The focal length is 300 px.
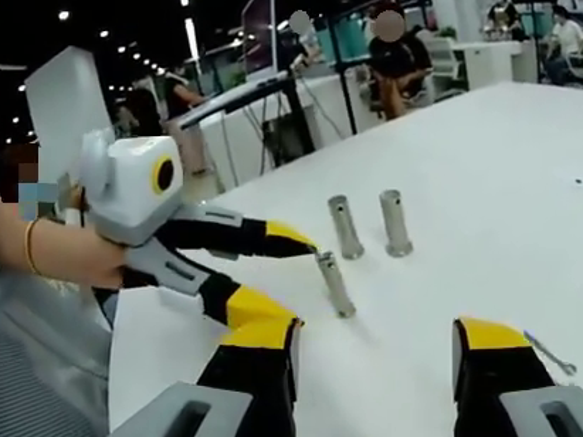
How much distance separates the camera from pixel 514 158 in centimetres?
34.6

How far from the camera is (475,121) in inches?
20.28

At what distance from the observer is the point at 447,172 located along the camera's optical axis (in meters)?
0.38

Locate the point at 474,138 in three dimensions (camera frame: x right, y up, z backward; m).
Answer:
(0.320, 0.140, -0.445)

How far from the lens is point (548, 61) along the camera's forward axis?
7.828ft

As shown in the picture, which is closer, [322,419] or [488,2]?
[322,419]

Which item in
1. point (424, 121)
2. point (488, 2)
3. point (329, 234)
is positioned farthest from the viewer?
point (488, 2)

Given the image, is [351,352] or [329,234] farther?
[329,234]

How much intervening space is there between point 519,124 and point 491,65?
2.94 meters

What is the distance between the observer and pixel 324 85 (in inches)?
76.21

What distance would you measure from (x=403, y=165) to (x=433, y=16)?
6068 mm

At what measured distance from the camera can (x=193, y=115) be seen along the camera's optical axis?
22.84 inches

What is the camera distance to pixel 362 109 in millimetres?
2176

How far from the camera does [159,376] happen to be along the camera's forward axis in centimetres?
23.9

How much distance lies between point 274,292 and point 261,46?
0.63m

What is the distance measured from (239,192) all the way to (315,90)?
5.365 feet

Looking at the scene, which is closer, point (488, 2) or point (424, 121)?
point (424, 121)

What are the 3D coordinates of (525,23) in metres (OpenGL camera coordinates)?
(2.707, 2.366, -2.212)

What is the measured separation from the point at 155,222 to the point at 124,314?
21.8 cm

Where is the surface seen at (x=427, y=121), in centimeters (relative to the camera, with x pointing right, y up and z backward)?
(30.0, 21.8, -59.6)

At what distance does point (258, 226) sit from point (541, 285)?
0.778 feet

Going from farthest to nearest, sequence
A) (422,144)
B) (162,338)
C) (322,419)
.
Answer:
(422,144) > (162,338) > (322,419)

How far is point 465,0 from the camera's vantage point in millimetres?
3869
